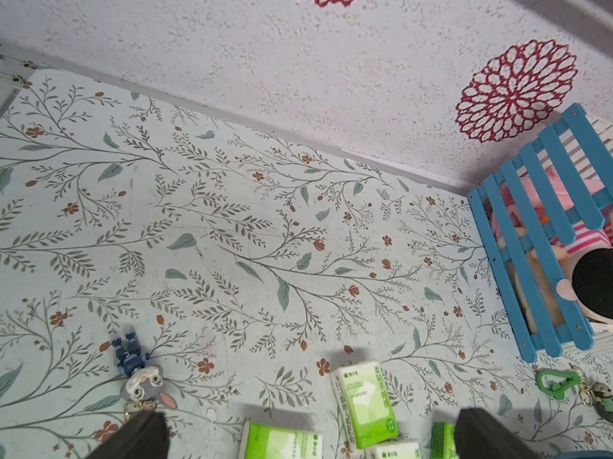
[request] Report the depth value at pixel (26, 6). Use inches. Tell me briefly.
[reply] The depth of pixel (26, 6) is 17.0 inches.
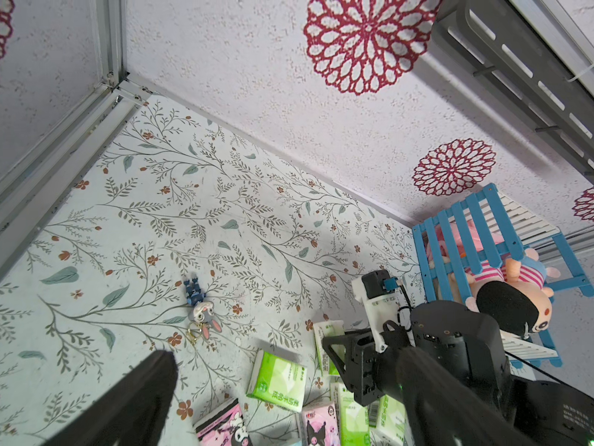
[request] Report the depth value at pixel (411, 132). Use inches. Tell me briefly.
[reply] The depth of pixel (411, 132) is 21.5 inches.
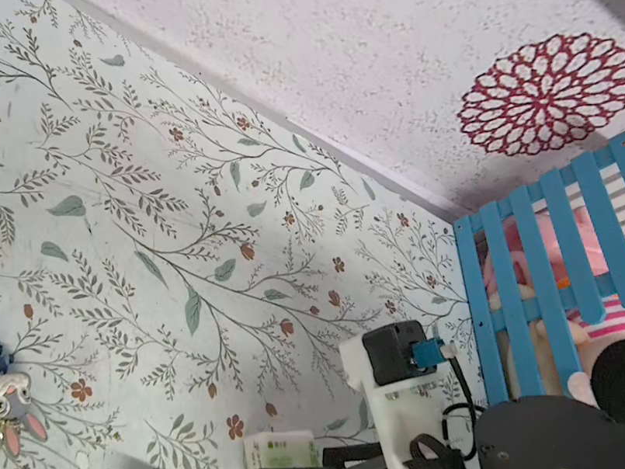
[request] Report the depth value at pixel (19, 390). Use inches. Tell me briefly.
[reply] The depth of pixel (19, 390) is 11.5 inches.
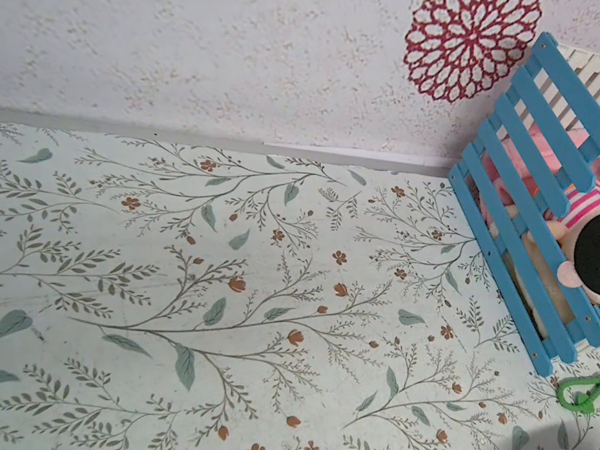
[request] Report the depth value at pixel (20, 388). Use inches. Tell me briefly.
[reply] The depth of pixel (20, 388) is 13.8 inches.
